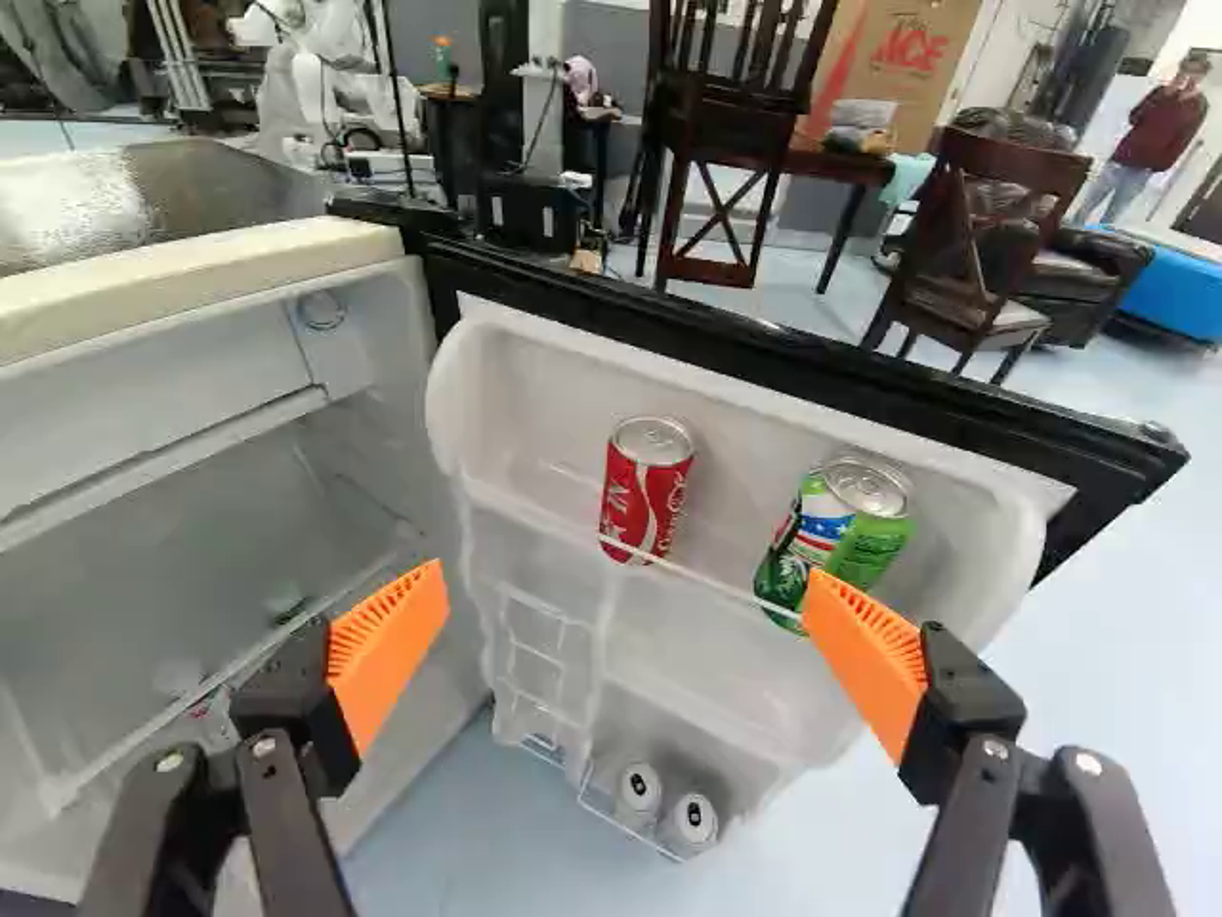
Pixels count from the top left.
Taking the green can located at (860, 545) as reference, does the red can located at (648, 490) lie to the right or left of it in the picture?
Answer:
left
Considering only width, is the red can located at (648, 490) too wide to pass between fingers opened to 0.03 m? Write 1 for yes and 0 for no.
Answer:
1
